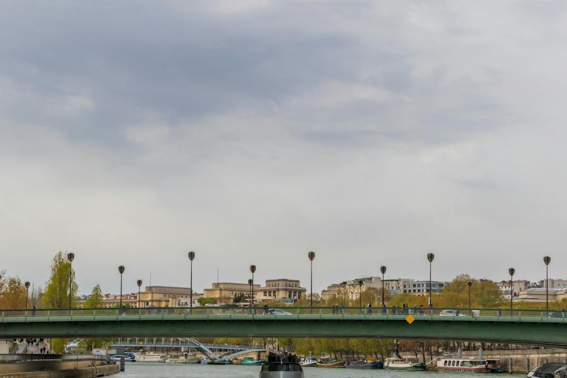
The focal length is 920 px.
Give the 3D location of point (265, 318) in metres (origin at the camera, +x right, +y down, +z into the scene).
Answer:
(-1.42, 10.50, 74.26)

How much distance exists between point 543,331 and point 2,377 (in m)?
43.2

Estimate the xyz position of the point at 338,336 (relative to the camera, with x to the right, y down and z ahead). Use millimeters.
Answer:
(4682, 12602, 78168)

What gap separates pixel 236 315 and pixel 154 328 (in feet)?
22.7

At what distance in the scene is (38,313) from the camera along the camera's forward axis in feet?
261

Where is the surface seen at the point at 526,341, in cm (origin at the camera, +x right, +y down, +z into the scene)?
(2016, 1263, 7521)

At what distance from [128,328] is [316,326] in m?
15.5

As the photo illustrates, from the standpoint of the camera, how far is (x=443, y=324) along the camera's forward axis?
75.3 meters

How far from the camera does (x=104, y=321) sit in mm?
76613

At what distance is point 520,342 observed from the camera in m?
77.7

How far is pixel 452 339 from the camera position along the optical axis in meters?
77.6

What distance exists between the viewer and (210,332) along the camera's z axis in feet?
252

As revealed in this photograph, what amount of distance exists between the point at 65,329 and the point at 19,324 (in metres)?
4.10

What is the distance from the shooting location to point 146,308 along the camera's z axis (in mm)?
78587

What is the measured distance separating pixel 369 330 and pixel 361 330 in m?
0.69

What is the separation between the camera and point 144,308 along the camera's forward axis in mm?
76402

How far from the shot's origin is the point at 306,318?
74753mm
